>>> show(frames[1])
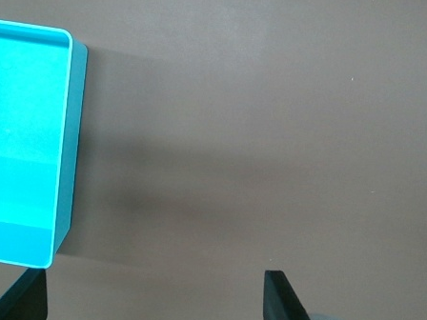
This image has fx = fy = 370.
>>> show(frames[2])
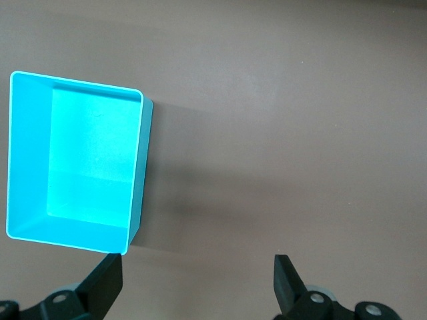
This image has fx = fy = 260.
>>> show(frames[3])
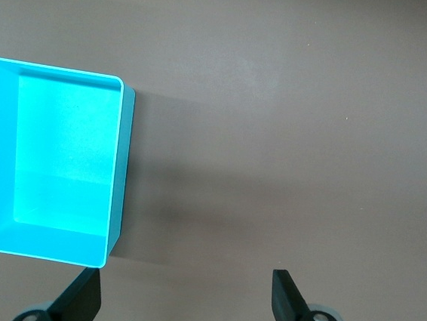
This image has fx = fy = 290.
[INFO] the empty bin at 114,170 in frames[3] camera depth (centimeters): 47
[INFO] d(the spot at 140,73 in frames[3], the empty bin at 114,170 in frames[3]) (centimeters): 19
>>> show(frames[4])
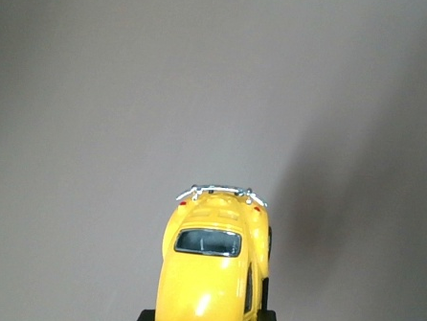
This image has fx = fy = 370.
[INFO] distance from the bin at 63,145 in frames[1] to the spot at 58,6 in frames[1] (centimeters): 21
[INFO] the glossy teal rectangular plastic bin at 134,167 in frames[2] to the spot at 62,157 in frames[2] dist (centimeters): 22
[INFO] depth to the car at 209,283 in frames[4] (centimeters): 13
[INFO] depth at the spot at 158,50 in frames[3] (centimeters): 52
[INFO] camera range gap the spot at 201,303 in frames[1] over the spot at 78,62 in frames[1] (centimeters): 15
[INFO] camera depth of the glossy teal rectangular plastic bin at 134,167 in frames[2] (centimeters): 47
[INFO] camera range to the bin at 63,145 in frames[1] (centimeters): 46
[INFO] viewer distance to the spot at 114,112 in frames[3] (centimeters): 54
